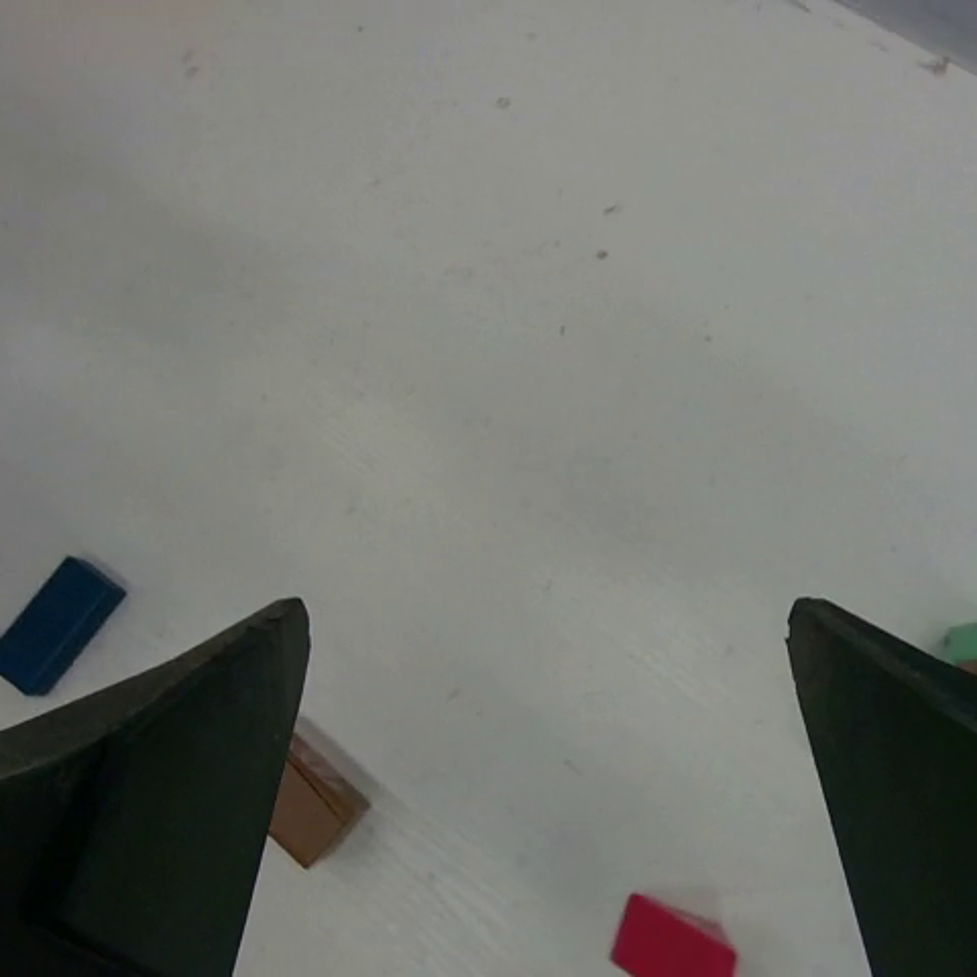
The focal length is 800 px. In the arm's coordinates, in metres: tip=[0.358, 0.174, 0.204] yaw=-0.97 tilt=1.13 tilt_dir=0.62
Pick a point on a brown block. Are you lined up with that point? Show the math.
Brown block: at (316, 809)
Spot straight below the gripper: (578, 660)
Offset right in the picture ≈ -0.106 m
Offset up in the picture ≈ -0.062 m
Picture right, in the arm's axes = (cos(yaw), sin(yaw)) = (cos(-0.97), sin(-0.97)) = (0.565, -0.825)
Picture up, in the arm's axes = (-sin(yaw), cos(yaw)) = (0.825, 0.565)
Move = offset right × picture right + offset up × picture up = -0.106 × (0.565, -0.825) + (-0.062) × (0.825, 0.565) = (-0.111, 0.052) m
Goal = tip + move = (0.358, 0.174) + (-0.111, 0.052) = (0.247, 0.226) m
Distance to move = √((-0.111)² + 0.052²) = 0.123 m
Lined up (within 0.02 m)? 0.123 ≥ 0.02, so no
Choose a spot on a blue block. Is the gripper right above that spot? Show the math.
Blue block: at (64, 615)
Spot straight below the gripper: (578, 660)
Offset right in the picture ≈ -0.234 m
Offset up in the picture ≈ 0.019 m
Picture right, in the arm's axes = (cos(yaw), sin(yaw)) = (cos(-0.97), sin(-0.97)) = (0.565, -0.825)
Picture up, in the arm's axes = (-sin(yaw), cos(yaw)) = (0.825, 0.565)
Move = offset right × picture right + offset up × picture up = -0.234 × (0.565, -0.825) + 0.019 × (0.825, 0.565) = (-0.117, 0.204) m
Goal = tip + move = (0.358, 0.174) + (-0.117, 0.204) = (0.241, 0.378) m
Distance to move = √((-0.117)² + 0.204²) = 0.235 m
Lined up (within 0.02 m)? 0.235 ≥ 0.02, so no
